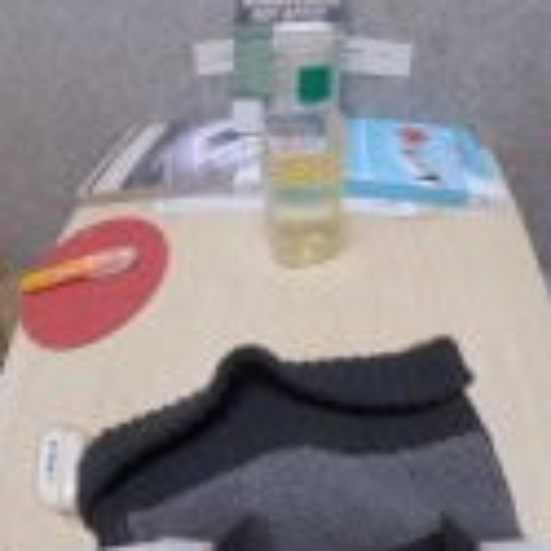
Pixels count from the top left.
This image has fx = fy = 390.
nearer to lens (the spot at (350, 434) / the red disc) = The spot at (350, 434)
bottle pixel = (301, 147)
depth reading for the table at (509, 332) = 27 centimeters
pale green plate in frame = N
